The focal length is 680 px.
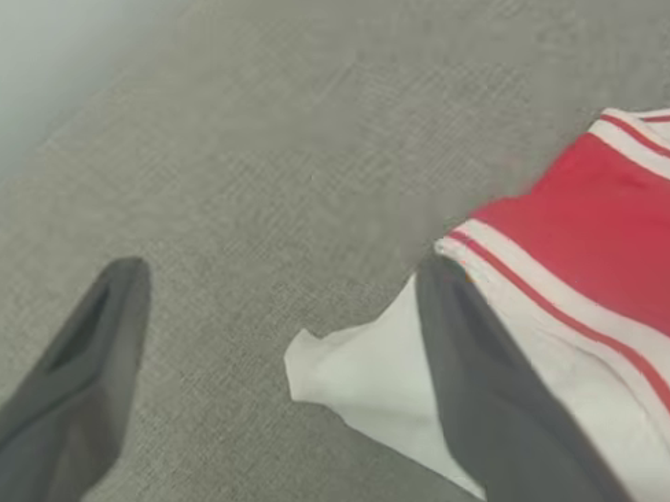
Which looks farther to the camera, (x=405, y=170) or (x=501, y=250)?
(x=405, y=170)

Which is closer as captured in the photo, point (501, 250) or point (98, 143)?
point (501, 250)

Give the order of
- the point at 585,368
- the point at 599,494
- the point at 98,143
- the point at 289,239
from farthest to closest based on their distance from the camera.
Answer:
the point at 98,143 > the point at 289,239 > the point at 585,368 > the point at 599,494

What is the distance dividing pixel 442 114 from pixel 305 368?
5.08 inches

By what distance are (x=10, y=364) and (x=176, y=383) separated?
68mm

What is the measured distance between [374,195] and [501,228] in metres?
0.056

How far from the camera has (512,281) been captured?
0.748 ft

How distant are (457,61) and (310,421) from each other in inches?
6.90

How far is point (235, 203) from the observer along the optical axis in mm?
280

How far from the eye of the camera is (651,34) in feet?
1.013

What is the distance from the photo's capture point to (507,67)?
0.303m

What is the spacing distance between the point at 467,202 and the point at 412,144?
3.6 centimetres

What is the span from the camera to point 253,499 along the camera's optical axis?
0.737ft

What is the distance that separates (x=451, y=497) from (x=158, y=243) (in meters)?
0.147

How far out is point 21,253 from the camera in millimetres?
281

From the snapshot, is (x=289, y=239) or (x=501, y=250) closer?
(x=501, y=250)

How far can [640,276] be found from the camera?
224 millimetres

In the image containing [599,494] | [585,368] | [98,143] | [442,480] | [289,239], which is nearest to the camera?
[599,494]

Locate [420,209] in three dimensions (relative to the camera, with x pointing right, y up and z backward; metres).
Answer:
(0.034, 0.017, -0.270)

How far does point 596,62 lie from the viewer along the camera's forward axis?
11.89 inches

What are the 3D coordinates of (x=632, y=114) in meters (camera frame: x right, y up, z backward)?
(0.124, 0.058, -0.285)

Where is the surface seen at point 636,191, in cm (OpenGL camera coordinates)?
(11.3, 2.3, -25.6)

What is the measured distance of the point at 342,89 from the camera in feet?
1.000
